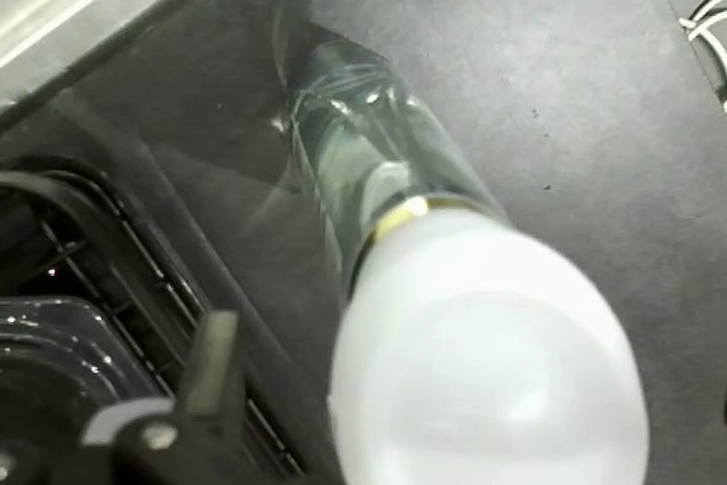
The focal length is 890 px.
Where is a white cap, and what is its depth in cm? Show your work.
Location: (489, 416)
Edges: (331, 392), (637, 375)
Span in the image = √((637 − 331)² + (392 − 375)²) = 306 px
Real span ≈ 4.9 cm
Distance from the camera = focal length × real span / span in the image = 890 × 4.9 / 306 = 14.3 cm
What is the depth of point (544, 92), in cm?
34.5
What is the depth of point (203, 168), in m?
0.344
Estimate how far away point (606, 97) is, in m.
0.348
